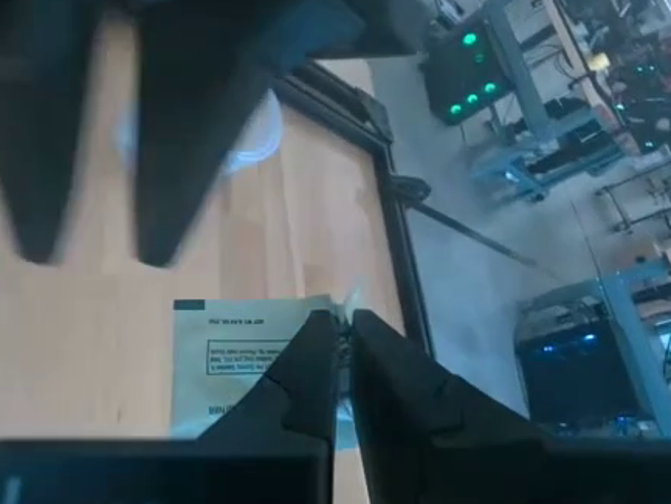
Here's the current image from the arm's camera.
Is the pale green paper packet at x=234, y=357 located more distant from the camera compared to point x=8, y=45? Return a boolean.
true
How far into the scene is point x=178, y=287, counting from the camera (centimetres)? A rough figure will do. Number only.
35
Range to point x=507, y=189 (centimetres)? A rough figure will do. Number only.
357
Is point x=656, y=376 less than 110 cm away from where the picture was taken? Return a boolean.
false
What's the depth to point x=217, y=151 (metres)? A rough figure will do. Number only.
0.12
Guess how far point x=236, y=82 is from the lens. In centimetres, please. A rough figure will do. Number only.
12
